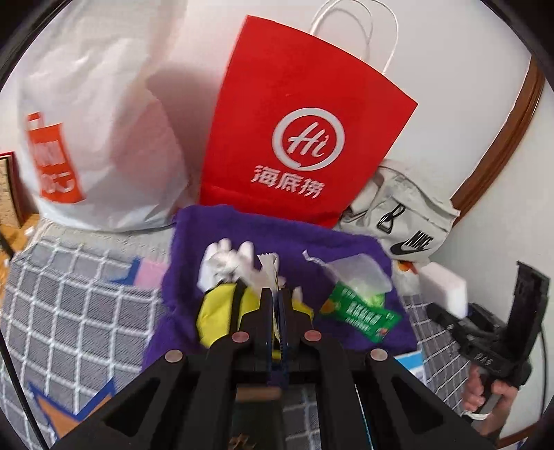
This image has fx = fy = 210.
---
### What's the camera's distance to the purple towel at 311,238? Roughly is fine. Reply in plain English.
33 centimetres, roughly.

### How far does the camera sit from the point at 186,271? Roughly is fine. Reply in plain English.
Maybe 22 centimetres.

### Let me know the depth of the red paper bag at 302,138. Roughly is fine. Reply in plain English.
The depth is 23 centimetres.

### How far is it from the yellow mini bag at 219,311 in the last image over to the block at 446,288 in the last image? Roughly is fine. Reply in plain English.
Straight line: 24 centimetres.

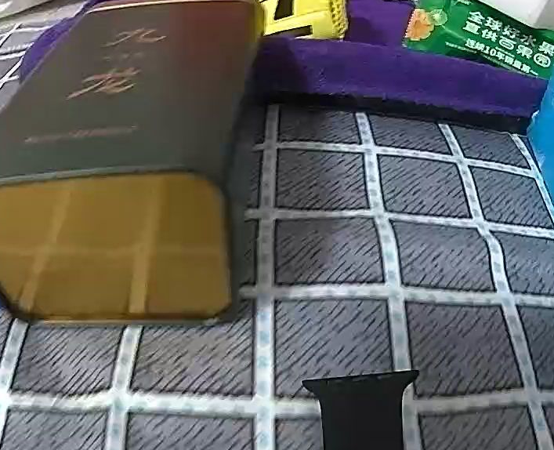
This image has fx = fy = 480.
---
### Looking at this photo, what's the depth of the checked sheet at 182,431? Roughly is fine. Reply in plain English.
The camera is 12 centimetres from the checked sheet at 182,431.

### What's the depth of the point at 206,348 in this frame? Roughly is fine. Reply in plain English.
The depth is 14 centimetres.

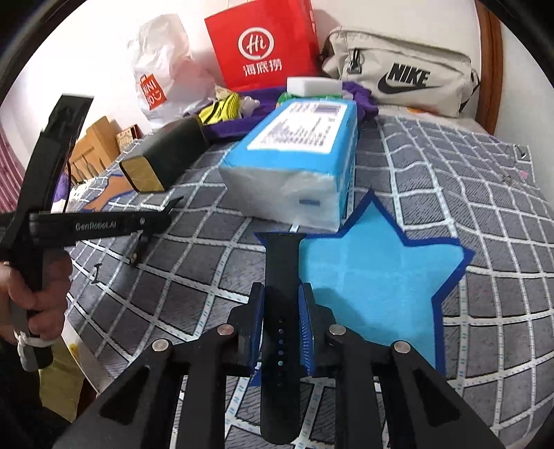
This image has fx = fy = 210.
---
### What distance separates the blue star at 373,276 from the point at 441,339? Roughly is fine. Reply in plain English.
Straight line: 6 centimetres.

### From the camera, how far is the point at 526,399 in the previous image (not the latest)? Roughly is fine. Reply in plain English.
About 13 centimetres.

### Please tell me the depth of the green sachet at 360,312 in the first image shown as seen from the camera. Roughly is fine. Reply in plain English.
26 centimetres from the camera.

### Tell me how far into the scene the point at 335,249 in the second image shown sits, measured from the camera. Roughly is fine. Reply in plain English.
Depth: 17 centimetres.

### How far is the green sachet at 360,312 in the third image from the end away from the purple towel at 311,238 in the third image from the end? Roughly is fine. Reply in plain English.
Straight line: 13 centimetres.

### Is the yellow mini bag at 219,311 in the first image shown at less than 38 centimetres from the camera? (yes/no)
Yes.

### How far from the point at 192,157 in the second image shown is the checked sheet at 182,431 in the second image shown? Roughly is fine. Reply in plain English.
Roughly 7 centimetres.

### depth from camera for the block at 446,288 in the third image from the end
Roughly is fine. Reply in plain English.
Roughly 17 centimetres.

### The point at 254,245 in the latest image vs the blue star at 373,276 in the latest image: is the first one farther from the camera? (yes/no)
Yes.

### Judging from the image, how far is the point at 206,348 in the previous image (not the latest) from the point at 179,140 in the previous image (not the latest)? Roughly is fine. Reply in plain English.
Just about 7 centimetres.

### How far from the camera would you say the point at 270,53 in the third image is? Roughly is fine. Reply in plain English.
34 centimetres or so.

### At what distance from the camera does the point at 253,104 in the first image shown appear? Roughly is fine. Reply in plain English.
19 centimetres.

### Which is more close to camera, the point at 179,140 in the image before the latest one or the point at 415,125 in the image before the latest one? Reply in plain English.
The point at 179,140 in the image before the latest one, I think.

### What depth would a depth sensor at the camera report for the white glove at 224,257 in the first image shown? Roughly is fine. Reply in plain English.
It's about 22 centimetres away.

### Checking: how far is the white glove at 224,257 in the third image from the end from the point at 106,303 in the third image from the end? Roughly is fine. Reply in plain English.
~15 centimetres

